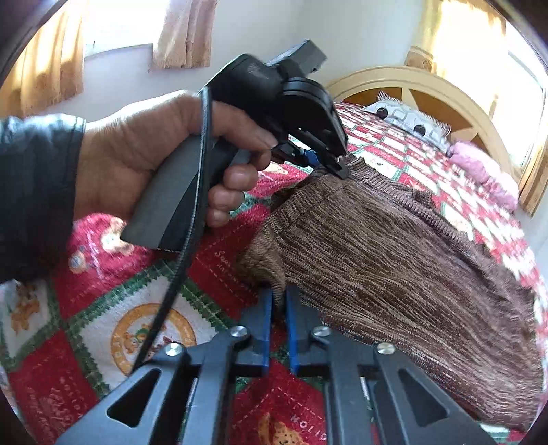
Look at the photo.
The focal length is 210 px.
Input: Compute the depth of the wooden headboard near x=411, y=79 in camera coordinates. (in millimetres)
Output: 959 mm
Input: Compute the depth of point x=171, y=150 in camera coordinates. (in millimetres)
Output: 105 mm
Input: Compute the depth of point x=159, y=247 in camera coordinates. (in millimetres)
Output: 105 mm
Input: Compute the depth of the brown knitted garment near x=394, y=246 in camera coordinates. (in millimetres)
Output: 161 mm
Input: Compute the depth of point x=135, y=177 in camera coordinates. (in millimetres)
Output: 102 mm
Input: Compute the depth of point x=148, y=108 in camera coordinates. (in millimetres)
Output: 88 mm
